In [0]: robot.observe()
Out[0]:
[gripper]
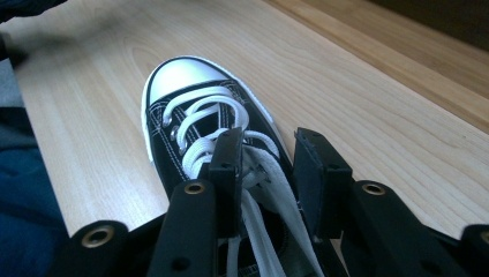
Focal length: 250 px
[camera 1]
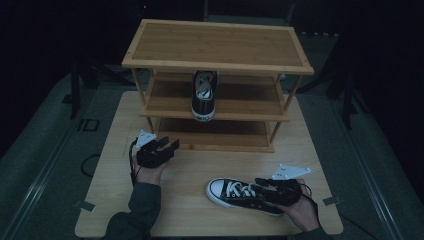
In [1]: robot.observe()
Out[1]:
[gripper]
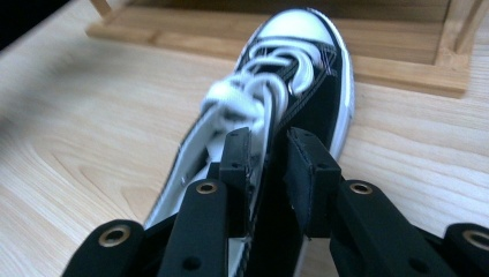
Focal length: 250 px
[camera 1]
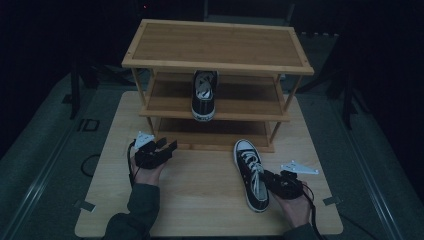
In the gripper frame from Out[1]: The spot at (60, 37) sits 41 cm from the camera.
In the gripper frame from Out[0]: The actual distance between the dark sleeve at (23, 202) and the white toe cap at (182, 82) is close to 18 cm.
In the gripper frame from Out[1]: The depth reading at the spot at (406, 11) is 23 cm.
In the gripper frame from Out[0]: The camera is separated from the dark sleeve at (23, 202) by 22 cm.
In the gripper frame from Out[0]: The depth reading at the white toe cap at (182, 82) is 18 cm.
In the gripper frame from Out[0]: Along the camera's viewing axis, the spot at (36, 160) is 24 cm out.
